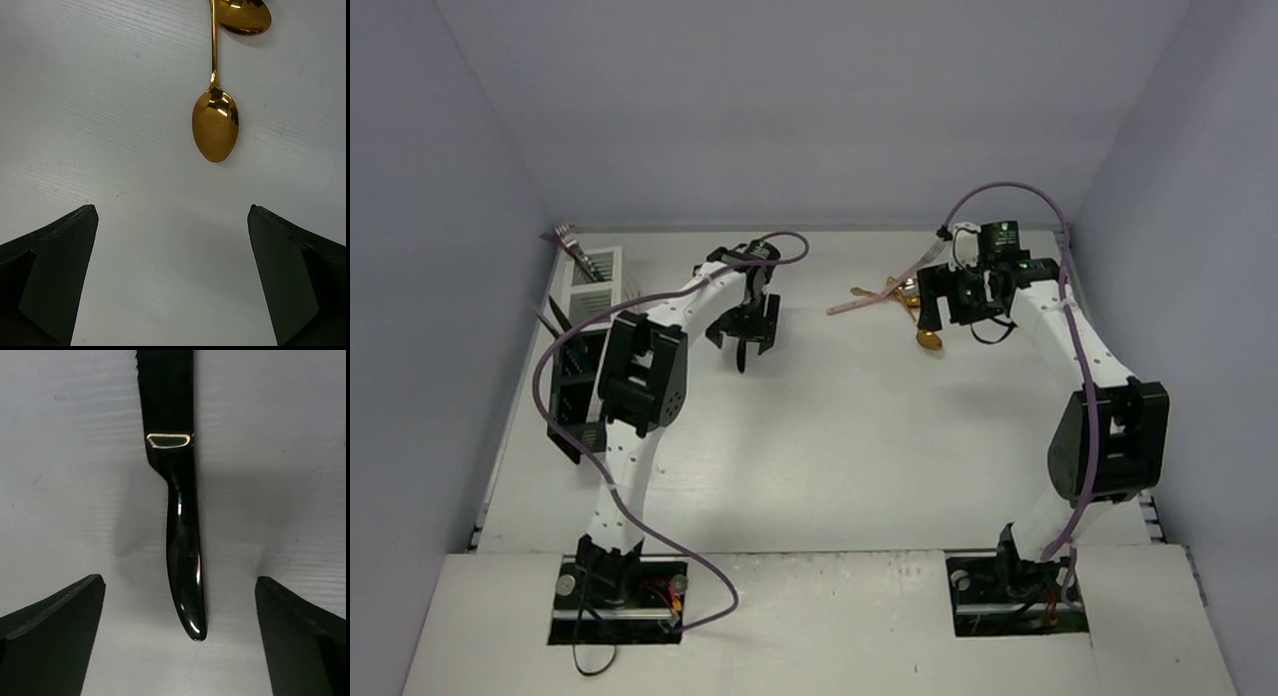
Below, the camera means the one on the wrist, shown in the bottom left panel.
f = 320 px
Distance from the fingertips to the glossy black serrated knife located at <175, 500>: 4 centimetres.
